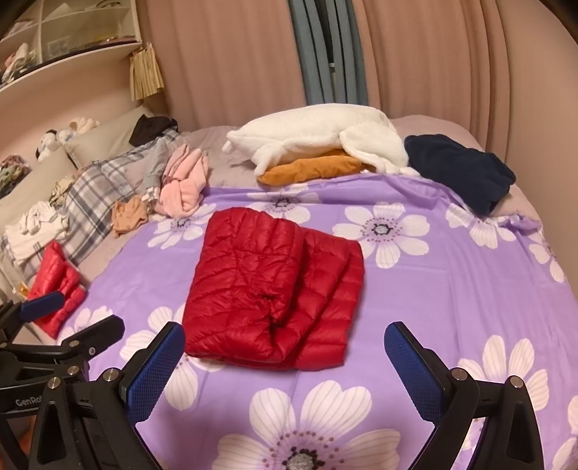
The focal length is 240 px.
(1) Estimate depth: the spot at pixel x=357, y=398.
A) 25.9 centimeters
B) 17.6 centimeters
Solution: A
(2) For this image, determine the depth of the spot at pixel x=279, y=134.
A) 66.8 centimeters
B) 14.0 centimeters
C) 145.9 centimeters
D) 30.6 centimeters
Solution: A
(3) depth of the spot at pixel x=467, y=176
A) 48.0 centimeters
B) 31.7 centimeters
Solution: A
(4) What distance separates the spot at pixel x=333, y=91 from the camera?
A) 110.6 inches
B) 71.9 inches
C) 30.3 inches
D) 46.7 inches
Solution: D
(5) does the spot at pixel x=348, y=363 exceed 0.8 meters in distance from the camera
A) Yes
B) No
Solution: B
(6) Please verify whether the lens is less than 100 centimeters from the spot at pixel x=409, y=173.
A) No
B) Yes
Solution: B
